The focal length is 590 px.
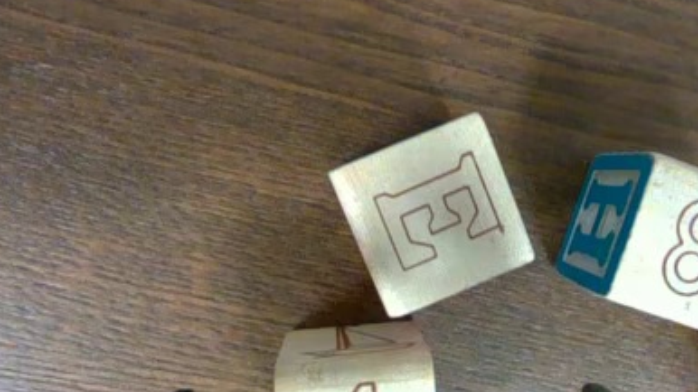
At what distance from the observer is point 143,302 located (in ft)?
0.462

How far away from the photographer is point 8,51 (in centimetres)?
14.0

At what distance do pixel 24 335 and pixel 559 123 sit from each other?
137 millimetres

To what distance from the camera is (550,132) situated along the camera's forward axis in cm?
14.1

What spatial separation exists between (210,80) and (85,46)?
0.029m

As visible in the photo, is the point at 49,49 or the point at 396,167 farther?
the point at 49,49

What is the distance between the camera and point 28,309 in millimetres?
141

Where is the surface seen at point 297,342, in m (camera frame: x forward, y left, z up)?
(0.130, 0.011, -0.032)

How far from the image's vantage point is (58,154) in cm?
14.0

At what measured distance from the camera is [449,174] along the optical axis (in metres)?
0.110

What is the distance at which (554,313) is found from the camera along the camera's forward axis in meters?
0.141

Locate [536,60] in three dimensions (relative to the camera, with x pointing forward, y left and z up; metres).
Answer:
(0.141, -0.046, 0.033)

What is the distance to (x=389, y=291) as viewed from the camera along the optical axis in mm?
111

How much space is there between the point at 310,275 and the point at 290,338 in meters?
0.016

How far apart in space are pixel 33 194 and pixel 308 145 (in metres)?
0.064

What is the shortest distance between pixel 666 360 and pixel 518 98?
3.01 inches

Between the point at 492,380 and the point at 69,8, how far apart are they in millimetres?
133

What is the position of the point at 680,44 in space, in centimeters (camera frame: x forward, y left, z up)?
(14.1, -8.3, 3.8)

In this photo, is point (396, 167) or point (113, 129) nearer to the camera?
point (396, 167)

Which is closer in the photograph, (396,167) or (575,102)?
(396,167)

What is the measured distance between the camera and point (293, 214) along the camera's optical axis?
0.462 ft
